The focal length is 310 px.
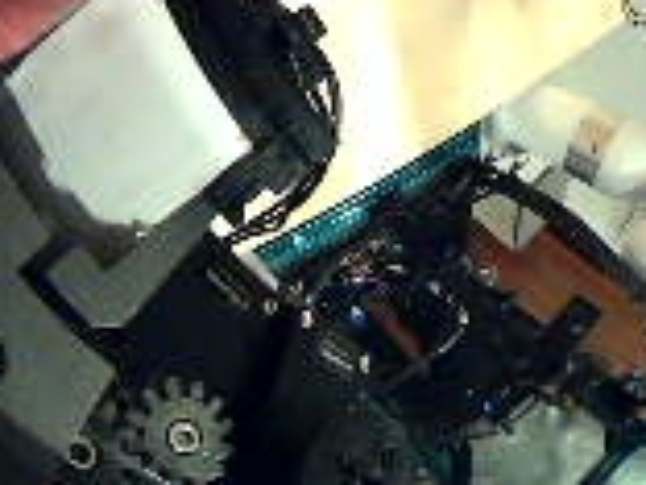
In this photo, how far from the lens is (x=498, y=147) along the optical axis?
1.266 ft

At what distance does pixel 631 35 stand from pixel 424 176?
98.9 centimetres

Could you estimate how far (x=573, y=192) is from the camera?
48.78 inches

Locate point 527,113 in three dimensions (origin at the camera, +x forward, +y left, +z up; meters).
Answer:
(0.311, -0.251, 0.136)

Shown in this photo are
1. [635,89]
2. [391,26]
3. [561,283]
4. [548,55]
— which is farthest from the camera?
[561,283]

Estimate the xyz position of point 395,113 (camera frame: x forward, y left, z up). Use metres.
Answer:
(0.236, -0.059, 0.101)

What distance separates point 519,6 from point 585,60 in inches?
40.10

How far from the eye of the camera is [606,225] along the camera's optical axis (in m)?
1.157

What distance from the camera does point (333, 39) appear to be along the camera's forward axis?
0.169m

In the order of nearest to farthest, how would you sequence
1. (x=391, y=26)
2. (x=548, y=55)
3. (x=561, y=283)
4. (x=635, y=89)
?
(x=391, y=26) < (x=548, y=55) < (x=635, y=89) < (x=561, y=283)

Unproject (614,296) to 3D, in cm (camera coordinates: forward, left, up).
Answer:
(111.9, -123.8, -39.9)

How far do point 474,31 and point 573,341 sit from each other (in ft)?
0.953

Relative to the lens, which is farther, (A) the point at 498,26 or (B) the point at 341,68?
(A) the point at 498,26

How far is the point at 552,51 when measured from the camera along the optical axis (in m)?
0.272

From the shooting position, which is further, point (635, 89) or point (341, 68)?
point (635, 89)

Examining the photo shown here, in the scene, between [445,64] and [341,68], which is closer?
[341,68]

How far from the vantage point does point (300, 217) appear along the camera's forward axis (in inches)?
10.85

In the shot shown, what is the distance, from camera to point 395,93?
221 millimetres

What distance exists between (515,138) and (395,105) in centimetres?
22.8

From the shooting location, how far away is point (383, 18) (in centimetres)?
16.9

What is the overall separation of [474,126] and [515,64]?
0.353ft

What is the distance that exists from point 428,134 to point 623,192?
236 millimetres

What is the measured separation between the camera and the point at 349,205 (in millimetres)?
359
